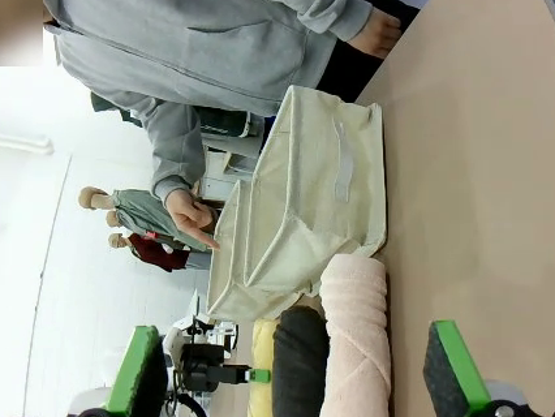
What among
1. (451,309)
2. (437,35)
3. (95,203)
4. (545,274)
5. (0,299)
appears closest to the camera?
(545,274)

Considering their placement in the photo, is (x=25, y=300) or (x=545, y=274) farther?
(x=25, y=300)

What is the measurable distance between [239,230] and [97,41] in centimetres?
44.3

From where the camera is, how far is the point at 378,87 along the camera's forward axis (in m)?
0.683

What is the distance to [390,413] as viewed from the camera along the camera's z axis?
48.0cm

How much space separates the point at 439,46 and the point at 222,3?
38.9 centimetres

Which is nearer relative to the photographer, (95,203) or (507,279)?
(507,279)

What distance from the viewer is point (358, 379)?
1.530ft

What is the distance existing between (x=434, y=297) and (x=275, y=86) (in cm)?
53.7

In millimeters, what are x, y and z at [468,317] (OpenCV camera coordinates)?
(170, 98, 391)

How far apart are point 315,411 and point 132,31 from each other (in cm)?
68.1

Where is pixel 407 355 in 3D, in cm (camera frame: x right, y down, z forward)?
(13.8, 15.7, 47.6)

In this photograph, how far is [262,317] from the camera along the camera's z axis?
99.4 centimetres

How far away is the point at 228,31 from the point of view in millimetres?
766

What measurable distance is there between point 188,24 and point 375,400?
0.629 m

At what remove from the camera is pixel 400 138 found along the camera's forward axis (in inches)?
23.07

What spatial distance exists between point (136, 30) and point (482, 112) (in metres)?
0.600

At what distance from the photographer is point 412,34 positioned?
599 millimetres

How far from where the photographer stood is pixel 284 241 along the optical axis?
582 millimetres

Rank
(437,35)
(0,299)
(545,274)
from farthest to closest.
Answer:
(0,299)
(437,35)
(545,274)

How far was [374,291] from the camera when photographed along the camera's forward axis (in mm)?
518

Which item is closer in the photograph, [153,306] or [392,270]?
[392,270]

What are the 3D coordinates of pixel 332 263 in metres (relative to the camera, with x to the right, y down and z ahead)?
(0.064, 0.064, 0.544)
